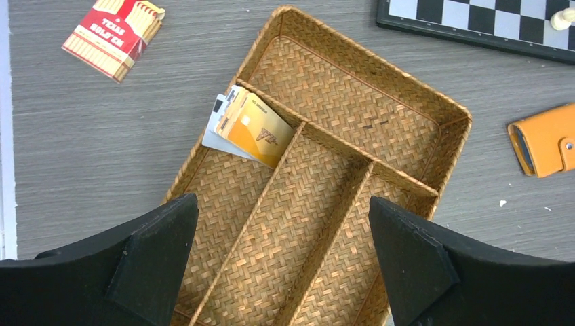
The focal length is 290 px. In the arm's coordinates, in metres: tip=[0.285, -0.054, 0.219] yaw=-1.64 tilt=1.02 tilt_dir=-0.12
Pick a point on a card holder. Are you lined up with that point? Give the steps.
Card holder: pixel (542, 134)
Going straight down, the gripper lands at: (268, 203)
Error right in the picture ≈ 0.351 m
Error up in the picture ≈ 0.088 m
Picture right, in the arm's axes = (cos(yaw), sin(yaw)) = (cos(-1.64), sin(-1.64)) = (-0.069, -0.998)
Picture up, in the arm's axes = (-sin(yaw), cos(yaw)) = (0.998, -0.069)
Move = error right · picture right + error up · picture up = 0.351 · (-0.069, -0.998) + 0.088 · (0.998, -0.069) = (0.064, -0.356) m
Goal = tip + move = (0.285, -0.054) + (0.064, -0.356) = (0.349, -0.410) m
Distance to move = √(0.064² + (-0.356)²) = 0.362 m
Lined up (within 0.02 m)? 0.362 ≥ 0.02, so no
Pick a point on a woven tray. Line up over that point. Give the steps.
Woven tray: pixel (282, 269)
Going straight down, the gripper lands at: (268, 203)
Error right in the picture ≈ 0.017 m
Error up in the picture ≈ -0.078 m
Picture right, in the arm's axes = (cos(yaw), sin(yaw)) = (cos(-1.64), sin(-1.64)) = (-0.069, -0.998)
Picture up, in the arm's axes = (-sin(yaw), cos(yaw)) = (0.998, -0.069)
Move = error right · picture right + error up · picture up = 0.017 · (-0.069, -0.998) + (-0.078) · (0.998, -0.069) = (-0.079, -0.012) m
Goal = tip + move = (0.285, -0.054) + (-0.079, -0.012) = (0.206, -0.066) m
Distance to move = √((-0.079)² + (-0.012)²) = 0.080 m
Lined up before moving (within 0.02 m)? 0.080 ≥ 0.02, so no
